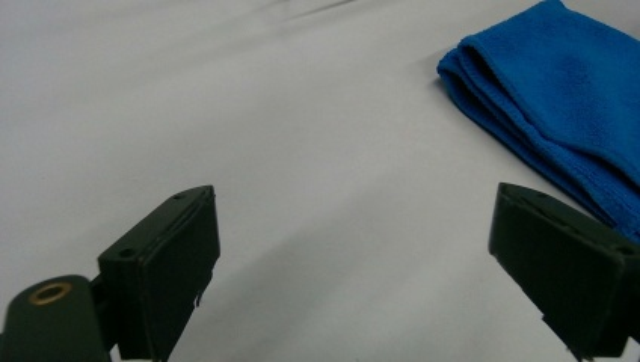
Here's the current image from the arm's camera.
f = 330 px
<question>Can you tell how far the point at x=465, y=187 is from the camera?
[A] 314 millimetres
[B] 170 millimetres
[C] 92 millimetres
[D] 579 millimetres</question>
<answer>[B]</answer>
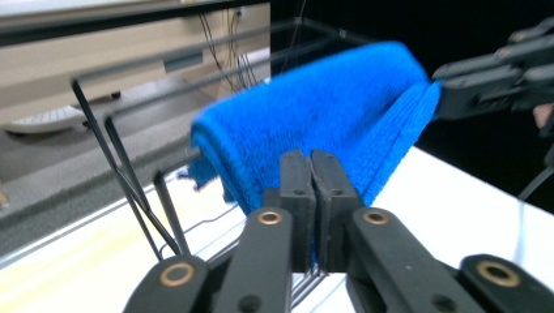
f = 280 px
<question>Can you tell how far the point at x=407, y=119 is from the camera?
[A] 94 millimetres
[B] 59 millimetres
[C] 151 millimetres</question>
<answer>[C]</answer>
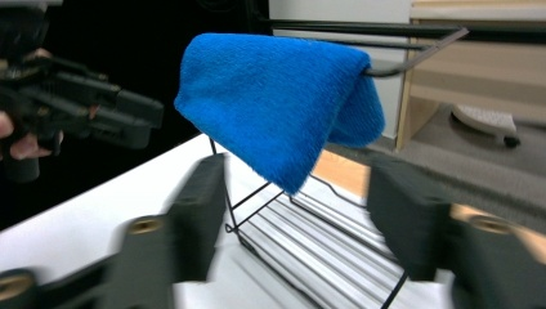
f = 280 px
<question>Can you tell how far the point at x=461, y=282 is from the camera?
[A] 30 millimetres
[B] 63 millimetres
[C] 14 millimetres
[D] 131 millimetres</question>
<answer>[B]</answer>
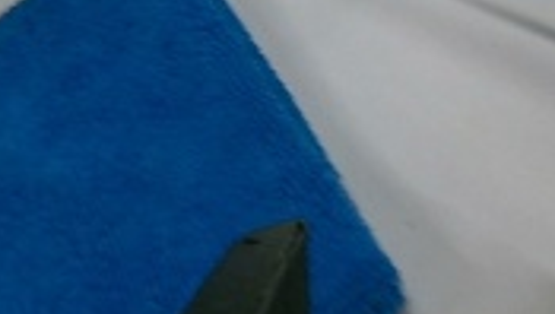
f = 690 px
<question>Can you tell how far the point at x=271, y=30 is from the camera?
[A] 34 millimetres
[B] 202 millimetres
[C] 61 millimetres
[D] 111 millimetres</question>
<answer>[B]</answer>
